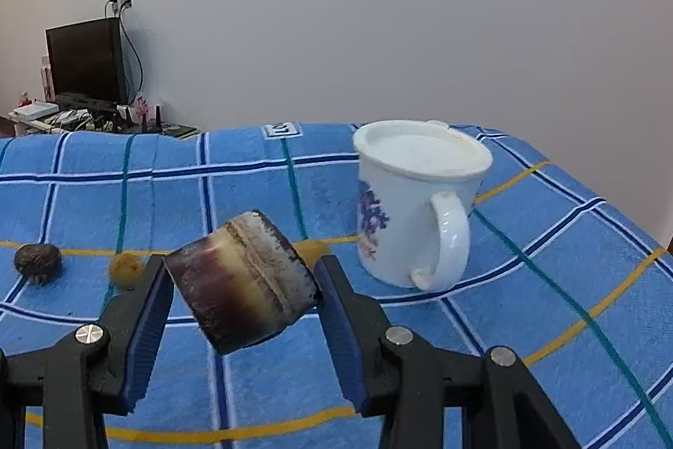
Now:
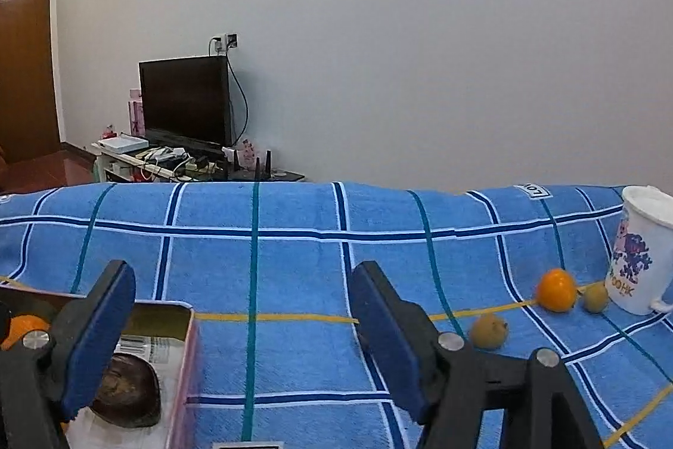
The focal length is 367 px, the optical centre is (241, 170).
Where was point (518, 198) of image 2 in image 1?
[247, 137]
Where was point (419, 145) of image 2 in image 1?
[300, 93]
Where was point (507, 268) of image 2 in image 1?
[211, 212]
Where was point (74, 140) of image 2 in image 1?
[1, 111]
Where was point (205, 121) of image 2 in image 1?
[103, 82]
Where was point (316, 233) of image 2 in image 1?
[33, 177]
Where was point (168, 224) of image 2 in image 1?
out of view
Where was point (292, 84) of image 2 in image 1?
[180, 40]
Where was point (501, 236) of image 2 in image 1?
[207, 178]
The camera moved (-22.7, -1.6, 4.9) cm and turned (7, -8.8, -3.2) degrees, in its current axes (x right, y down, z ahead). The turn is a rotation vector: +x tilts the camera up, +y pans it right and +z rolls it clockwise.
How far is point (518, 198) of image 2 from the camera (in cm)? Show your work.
Match in image 1: (247, 137)
Lens distortion: too large to triangulate
Estimated depth ≈ 30.0 cm
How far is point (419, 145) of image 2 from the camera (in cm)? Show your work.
Match in image 1: (300, 93)
Lens distortion: too large to triangulate
Estimated depth ≈ 120.9 cm
